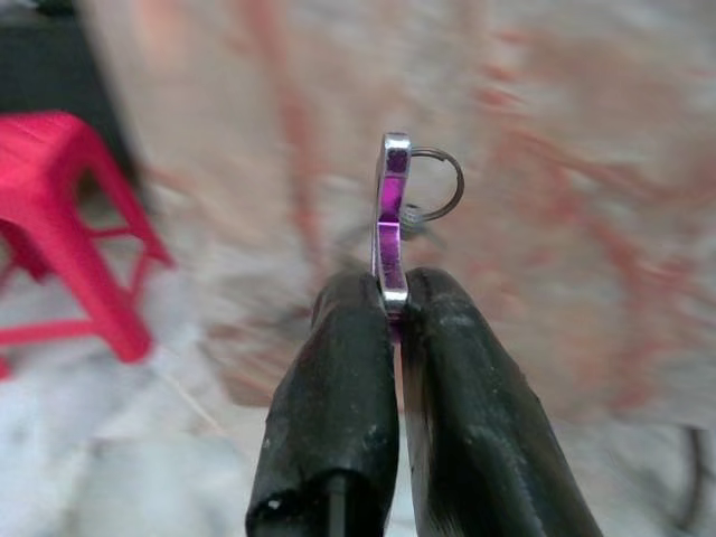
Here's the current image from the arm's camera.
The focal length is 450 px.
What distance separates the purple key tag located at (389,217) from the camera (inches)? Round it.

4

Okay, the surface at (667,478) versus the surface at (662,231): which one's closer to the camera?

surface at (662,231)

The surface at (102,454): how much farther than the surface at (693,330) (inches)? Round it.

14

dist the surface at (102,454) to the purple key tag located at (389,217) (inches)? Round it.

38

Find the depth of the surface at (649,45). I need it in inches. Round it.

12

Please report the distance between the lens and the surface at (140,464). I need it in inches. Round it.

33

